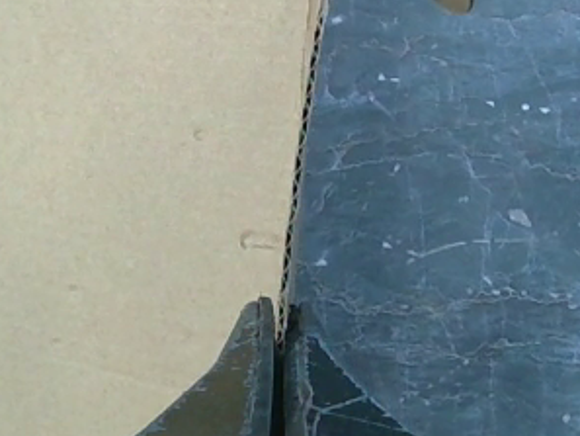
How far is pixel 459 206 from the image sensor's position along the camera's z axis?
29.3 cm

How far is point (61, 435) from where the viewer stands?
0.204 meters

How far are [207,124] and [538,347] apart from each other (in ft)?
0.505

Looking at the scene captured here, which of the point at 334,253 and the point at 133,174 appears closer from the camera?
the point at 133,174

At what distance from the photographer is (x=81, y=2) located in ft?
0.618

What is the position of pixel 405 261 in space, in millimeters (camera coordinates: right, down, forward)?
(44, 16, 291)

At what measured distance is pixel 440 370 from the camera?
0.273 metres

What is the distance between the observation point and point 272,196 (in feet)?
0.566

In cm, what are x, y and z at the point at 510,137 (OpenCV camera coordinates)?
(8.6, -3.1, 29.8)

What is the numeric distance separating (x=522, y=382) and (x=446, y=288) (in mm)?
43

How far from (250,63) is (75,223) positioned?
64mm

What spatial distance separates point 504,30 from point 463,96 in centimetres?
3.4

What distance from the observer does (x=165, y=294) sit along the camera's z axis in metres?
0.187

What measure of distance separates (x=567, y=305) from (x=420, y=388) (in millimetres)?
59

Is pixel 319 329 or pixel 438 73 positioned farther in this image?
pixel 438 73

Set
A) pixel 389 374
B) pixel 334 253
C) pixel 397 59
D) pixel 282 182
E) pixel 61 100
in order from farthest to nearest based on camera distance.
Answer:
pixel 397 59 > pixel 334 253 > pixel 389 374 > pixel 61 100 > pixel 282 182

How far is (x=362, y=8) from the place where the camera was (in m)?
0.339

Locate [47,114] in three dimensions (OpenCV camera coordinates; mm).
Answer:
(-62, -26, 196)

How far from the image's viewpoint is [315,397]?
3.76 inches

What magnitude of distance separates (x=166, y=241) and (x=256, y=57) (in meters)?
0.049

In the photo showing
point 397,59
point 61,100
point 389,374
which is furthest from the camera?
point 397,59

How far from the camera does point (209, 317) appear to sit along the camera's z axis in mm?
182
